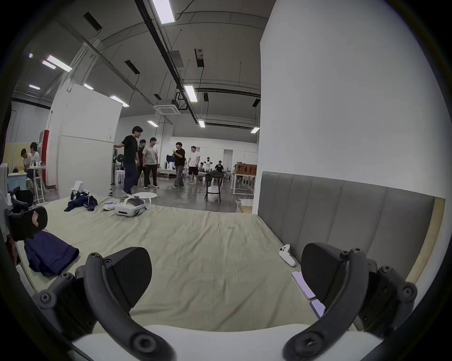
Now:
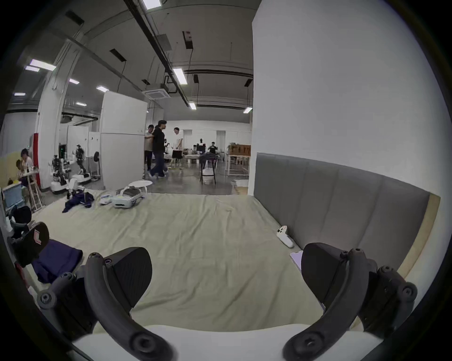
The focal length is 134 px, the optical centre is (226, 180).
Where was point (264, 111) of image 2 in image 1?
[270, 131]
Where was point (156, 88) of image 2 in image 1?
[167, 104]
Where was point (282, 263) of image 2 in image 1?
[283, 282]
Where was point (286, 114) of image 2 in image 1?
[291, 133]
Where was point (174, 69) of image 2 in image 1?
[185, 86]
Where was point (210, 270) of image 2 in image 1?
[207, 284]
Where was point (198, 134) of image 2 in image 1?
[205, 152]
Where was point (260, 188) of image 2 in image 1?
[264, 207]
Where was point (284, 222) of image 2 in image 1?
[287, 240]
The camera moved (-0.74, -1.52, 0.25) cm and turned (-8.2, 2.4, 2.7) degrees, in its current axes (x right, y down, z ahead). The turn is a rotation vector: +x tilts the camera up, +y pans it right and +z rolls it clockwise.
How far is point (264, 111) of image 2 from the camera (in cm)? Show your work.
Match in image 1: (270, 131)
Lens distortion: too large to triangulate
Depth by eye ≈ 109.3 cm
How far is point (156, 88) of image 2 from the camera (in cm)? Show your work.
Match in image 1: (167, 104)
Lens distortion: too large to triangulate
Depth by eye ≈ 403.9 cm
